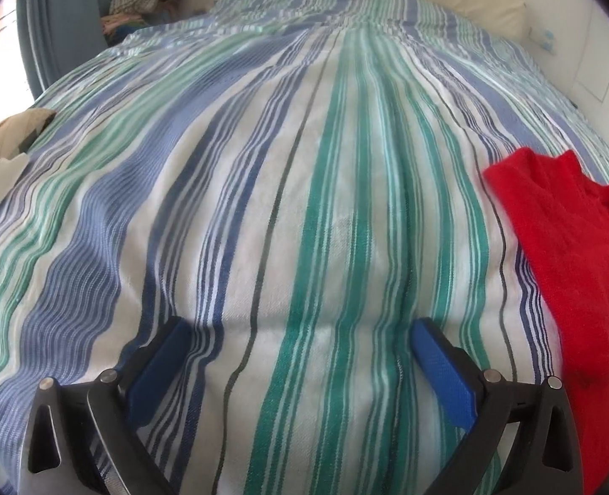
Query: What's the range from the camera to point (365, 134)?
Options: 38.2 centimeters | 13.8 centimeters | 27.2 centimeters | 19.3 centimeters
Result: 13.8 centimeters
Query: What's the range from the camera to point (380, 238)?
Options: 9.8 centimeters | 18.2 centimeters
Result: 9.8 centimeters
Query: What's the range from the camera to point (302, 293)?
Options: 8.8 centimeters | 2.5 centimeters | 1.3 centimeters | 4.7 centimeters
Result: 8.8 centimeters
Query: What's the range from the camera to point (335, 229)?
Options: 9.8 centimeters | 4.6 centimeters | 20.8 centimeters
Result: 9.8 centimeters
